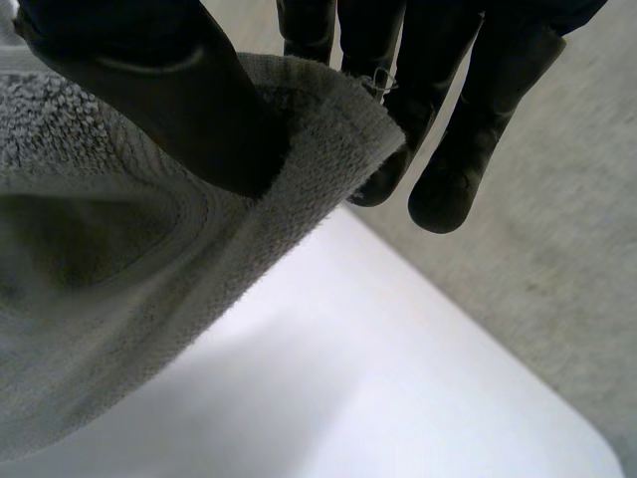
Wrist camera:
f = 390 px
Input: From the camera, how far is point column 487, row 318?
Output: about 65.8 cm
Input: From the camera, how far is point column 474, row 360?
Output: about 55.2 cm
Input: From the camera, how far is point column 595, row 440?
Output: about 57.4 cm
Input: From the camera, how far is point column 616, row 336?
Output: about 57.5 cm
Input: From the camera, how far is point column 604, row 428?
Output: about 59.9 cm
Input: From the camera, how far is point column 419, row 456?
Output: about 35.0 cm
